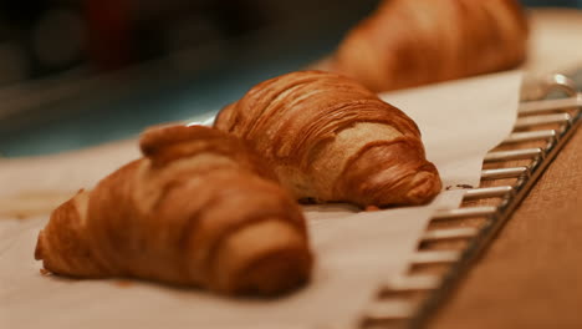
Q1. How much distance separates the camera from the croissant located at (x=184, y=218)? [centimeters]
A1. 47.4 cm

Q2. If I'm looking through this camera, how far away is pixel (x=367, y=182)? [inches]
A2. 21.9 in

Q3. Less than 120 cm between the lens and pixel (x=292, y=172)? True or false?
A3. true

